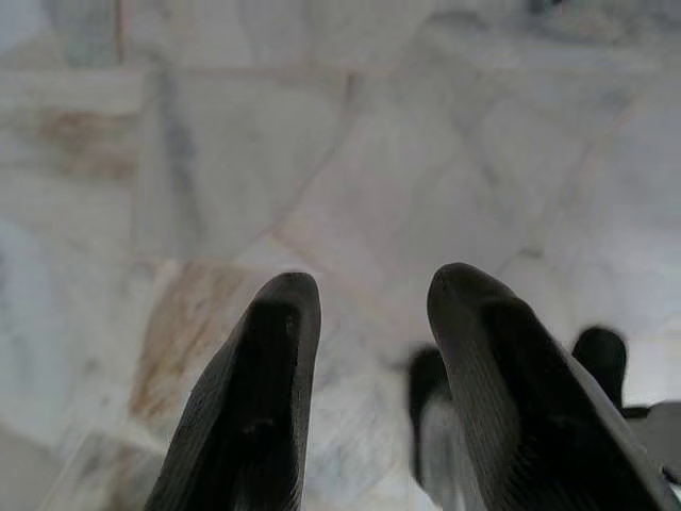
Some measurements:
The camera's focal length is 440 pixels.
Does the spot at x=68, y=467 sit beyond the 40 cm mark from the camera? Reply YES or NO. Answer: YES
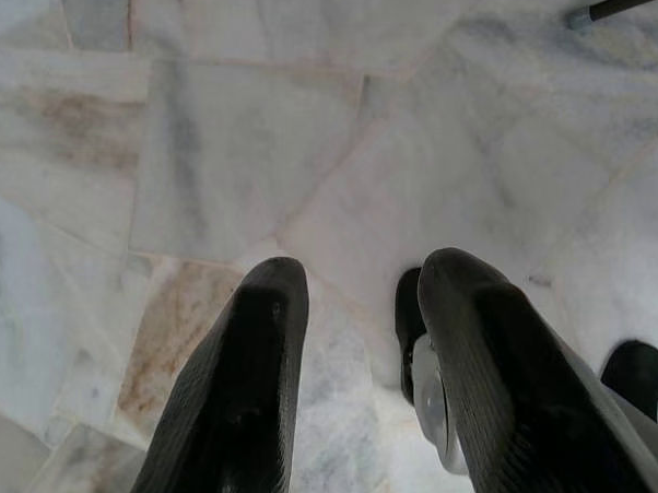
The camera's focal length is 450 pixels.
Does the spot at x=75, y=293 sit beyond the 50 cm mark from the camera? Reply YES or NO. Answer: YES
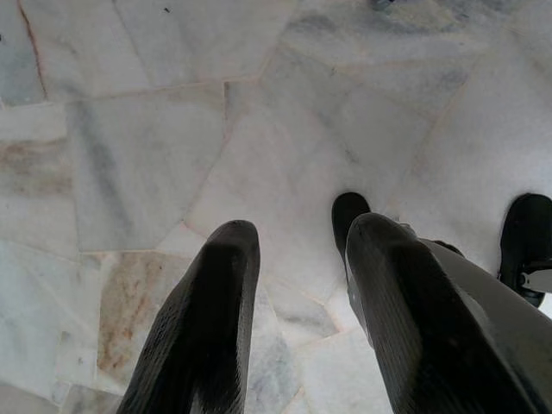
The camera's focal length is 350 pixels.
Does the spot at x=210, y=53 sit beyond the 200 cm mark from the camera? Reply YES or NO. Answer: NO
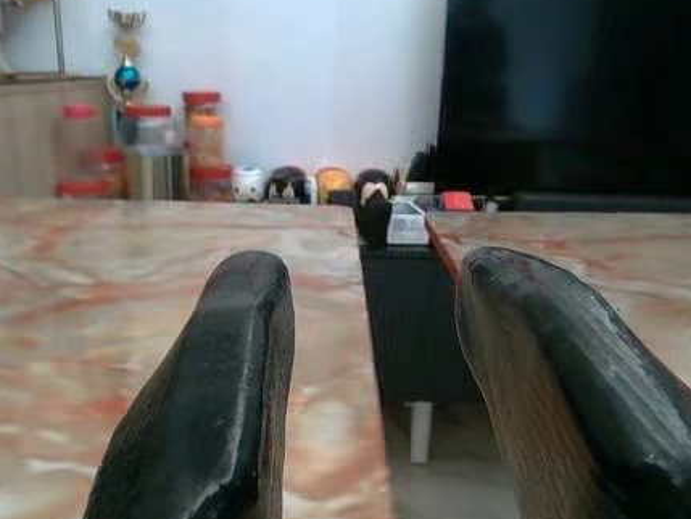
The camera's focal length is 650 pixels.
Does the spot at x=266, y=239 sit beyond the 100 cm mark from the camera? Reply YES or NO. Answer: NO
